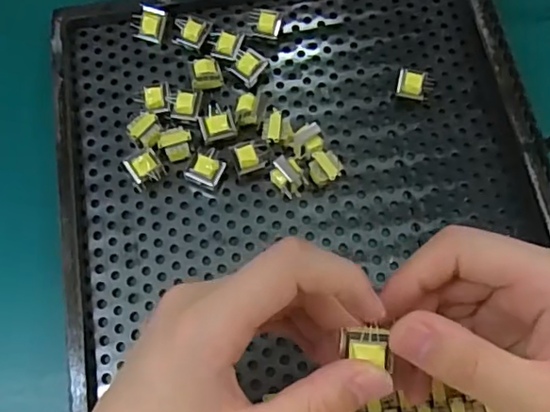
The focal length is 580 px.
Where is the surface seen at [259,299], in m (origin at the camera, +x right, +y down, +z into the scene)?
(-0.005, 0.032, 0.195)

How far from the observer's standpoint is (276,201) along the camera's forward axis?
34.0cm

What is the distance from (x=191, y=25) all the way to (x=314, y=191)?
0.429 feet

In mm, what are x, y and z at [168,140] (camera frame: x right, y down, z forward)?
(-62, -39, 336)

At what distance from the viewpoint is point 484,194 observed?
340mm

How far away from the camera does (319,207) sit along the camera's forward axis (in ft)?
1.111

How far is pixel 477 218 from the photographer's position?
0.337m

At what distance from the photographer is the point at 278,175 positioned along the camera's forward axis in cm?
32.8

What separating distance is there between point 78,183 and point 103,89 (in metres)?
0.065

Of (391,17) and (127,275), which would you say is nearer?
(127,275)

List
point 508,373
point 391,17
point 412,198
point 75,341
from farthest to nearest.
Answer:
point 391,17
point 412,198
point 75,341
point 508,373

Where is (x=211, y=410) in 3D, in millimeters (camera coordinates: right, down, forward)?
(-22, 70, 196)

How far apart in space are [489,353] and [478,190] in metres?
0.157

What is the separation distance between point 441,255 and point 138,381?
122mm

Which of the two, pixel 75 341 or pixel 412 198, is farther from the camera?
pixel 412 198

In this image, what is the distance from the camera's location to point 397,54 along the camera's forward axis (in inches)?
14.69

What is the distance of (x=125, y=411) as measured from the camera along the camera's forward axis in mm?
206

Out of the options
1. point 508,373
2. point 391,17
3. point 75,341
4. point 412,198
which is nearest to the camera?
point 508,373

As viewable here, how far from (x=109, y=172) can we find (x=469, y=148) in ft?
0.715

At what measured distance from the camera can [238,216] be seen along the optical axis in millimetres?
337

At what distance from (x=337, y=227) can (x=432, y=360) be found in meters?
0.136

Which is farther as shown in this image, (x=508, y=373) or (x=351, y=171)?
(x=351, y=171)

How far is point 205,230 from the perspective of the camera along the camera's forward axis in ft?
1.097
